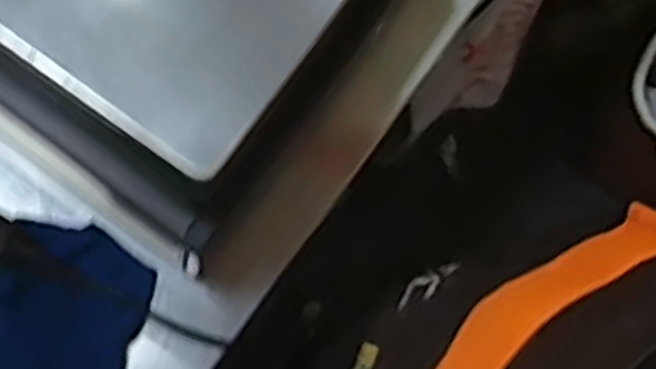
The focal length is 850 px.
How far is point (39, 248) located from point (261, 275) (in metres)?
0.149

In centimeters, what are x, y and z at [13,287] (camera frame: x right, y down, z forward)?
(-20.4, 6.7, 52.7)

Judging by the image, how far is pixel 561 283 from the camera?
0.335 meters

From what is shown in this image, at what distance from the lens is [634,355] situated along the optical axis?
27.8 cm

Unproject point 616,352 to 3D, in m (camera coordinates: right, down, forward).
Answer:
(0.086, 0.051, 0.284)

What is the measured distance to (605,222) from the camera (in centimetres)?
152.4

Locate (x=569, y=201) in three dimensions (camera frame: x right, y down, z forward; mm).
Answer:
(393, 27, 1526)

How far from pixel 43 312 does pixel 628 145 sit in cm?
120.1

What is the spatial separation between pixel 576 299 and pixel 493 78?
0.943 meters

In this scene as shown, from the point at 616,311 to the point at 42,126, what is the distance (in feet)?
1.011

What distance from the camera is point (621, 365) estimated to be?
27.8 centimetres

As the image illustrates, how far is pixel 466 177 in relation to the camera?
152.2 centimetres

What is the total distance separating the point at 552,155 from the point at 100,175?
1.184 metres

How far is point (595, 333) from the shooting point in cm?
29.9

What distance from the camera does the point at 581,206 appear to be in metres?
1.523

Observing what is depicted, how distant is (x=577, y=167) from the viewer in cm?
153.5

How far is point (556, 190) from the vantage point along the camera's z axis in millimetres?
1532
